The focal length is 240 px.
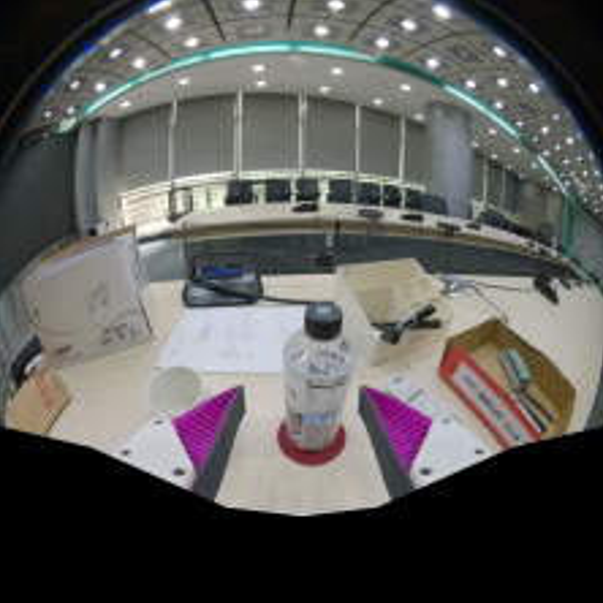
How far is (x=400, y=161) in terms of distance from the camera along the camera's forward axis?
497.8 cm

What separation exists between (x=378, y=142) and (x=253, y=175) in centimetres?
314.2

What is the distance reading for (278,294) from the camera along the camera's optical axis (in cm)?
60.9

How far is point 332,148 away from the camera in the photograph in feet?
14.648

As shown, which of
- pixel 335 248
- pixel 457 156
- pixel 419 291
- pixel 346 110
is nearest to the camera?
pixel 419 291

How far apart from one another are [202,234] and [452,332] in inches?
64.02

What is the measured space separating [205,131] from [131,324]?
4.941 metres

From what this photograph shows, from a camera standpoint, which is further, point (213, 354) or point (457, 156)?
point (457, 156)

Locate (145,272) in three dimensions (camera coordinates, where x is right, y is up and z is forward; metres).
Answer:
(-0.424, 0.077, 0.539)

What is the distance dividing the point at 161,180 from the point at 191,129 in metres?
1.239

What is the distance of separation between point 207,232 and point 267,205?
898mm

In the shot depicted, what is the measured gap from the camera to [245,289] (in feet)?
1.856

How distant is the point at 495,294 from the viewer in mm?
650

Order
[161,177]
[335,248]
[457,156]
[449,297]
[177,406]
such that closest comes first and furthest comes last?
1. [177,406]
2. [449,297]
3. [335,248]
4. [457,156]
5. [161,177]

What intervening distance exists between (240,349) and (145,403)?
0.672 ft

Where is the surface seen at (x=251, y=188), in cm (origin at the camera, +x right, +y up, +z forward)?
(-95.0, 212.1, 405.0)

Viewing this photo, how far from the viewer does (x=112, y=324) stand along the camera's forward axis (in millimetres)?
355

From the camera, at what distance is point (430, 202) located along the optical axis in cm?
287.7

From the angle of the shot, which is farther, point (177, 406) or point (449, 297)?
point (449, 297)

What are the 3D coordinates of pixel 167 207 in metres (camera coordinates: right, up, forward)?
(-2.817, 1.955, 4.100)

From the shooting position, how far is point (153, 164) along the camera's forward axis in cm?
348.6

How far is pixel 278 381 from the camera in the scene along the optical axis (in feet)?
1.187

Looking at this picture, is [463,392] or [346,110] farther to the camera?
[346,110]
